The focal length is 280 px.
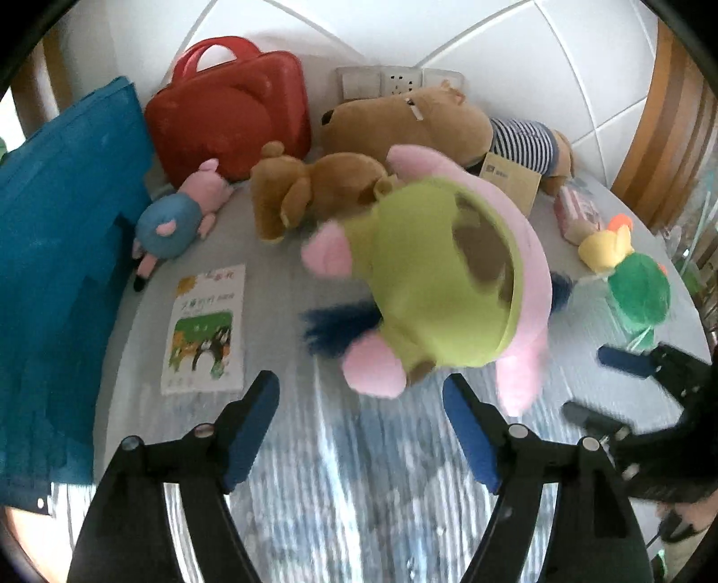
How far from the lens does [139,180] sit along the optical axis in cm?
30.6

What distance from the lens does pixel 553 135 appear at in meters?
0.349

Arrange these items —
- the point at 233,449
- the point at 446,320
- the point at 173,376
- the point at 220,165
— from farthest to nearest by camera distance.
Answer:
the point at 220,165 → the point at 173,376 → the point at 446,320 → the point at 233,449

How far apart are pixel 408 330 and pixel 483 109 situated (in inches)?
22.84

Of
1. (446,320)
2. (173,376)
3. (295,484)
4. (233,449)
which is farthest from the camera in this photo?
(173,376)

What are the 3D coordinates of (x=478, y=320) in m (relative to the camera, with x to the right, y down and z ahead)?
(0.068, 0.010, 0.146)

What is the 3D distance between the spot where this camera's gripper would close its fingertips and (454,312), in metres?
0.064

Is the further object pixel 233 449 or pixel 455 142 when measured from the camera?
pixel 455 142

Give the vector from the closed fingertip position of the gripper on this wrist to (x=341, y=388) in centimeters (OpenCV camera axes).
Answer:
(-1.5, 4.7, 12.2)

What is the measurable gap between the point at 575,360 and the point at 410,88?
543 mm

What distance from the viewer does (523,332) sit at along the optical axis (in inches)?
5.96

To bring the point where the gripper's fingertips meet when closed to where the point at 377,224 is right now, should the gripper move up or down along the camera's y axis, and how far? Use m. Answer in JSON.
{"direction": "up", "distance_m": 0.086}

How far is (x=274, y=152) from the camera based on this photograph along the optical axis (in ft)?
0.918

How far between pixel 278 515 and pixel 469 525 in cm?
17.4

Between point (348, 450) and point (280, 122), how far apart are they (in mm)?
451

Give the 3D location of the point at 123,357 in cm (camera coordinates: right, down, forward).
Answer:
(-31.7, 7.4, 26.6)

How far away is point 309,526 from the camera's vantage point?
0.595 ft

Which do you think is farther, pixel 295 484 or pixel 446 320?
pixel 295 484

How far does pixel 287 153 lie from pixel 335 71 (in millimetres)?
205

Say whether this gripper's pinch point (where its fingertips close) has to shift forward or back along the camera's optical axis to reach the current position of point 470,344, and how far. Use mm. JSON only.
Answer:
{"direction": "forward", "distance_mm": 23}

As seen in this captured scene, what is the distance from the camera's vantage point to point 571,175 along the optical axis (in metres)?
0.396

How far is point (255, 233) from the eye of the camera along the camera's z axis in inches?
14.47

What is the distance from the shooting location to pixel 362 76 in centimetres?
39.7

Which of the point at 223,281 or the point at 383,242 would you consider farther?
the point at 223,281

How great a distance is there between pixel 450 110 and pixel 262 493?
0.531m

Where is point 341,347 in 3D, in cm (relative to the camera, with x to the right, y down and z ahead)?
(-1.6, 4.5, 26.9)

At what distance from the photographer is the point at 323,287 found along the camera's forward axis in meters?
0.314
